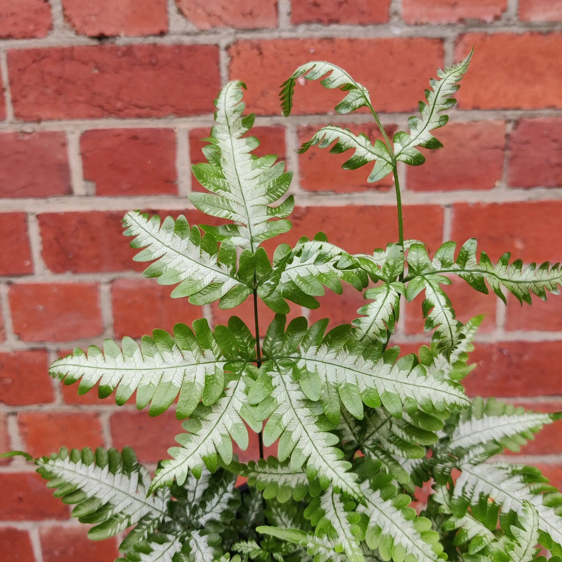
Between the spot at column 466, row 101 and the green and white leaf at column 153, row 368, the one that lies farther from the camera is the spot at column 466, row 101.
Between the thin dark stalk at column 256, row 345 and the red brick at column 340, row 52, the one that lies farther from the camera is the red brick.
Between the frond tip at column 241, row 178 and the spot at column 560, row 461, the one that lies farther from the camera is the spot at column 560, row 461.
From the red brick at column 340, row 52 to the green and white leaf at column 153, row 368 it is 16.9 inches.
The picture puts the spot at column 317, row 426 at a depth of 19.5 inches.
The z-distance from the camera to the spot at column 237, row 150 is 19.9 inches.
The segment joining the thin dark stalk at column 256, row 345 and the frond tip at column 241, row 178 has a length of 5.5 inches.
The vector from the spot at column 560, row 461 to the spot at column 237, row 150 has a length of 25.4 inches.
